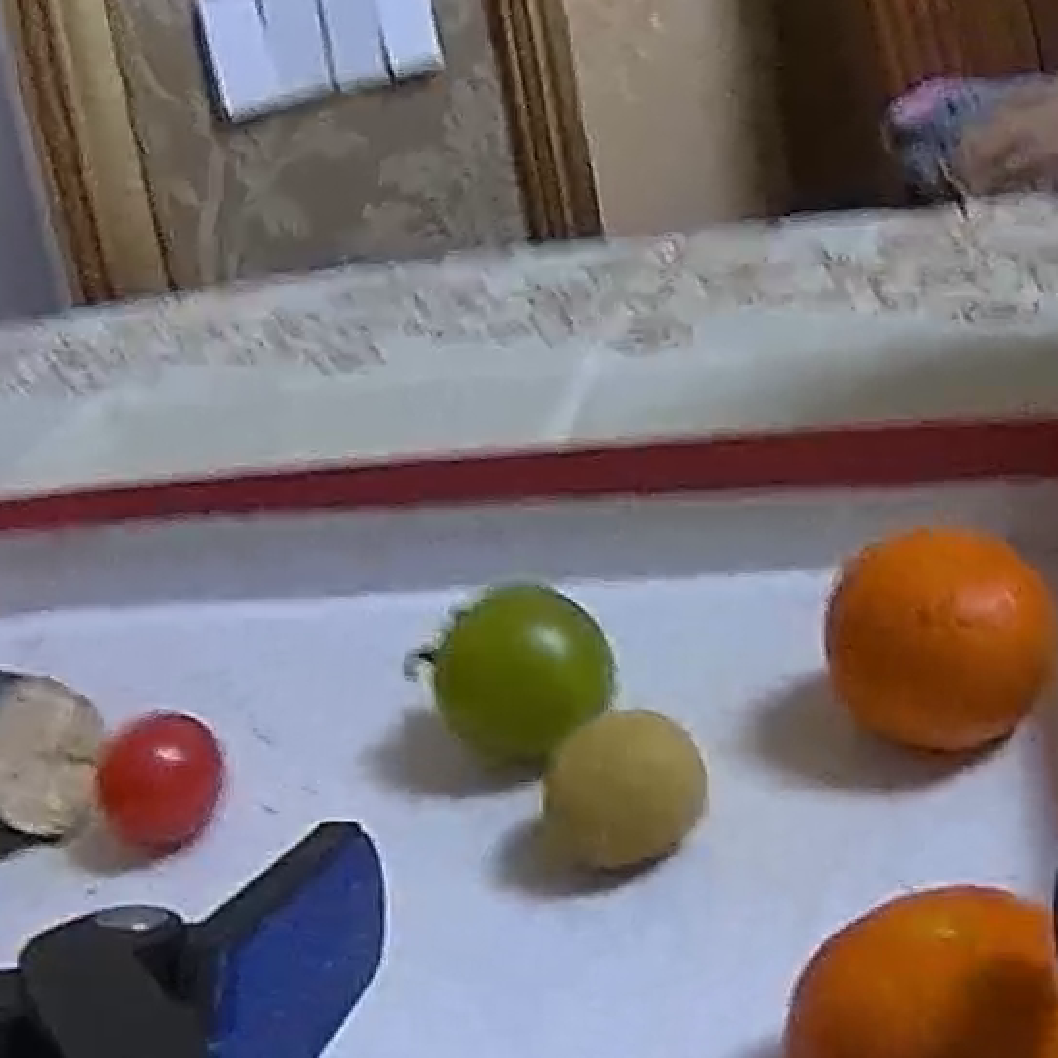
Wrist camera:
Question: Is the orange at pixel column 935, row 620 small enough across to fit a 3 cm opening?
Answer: No.

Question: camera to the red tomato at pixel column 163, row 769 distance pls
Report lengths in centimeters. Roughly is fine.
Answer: 26 cm.

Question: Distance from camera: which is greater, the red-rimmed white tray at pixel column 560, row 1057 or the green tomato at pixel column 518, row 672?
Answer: The green tomato.

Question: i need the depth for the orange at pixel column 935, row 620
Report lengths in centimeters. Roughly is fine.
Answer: 25 cm.

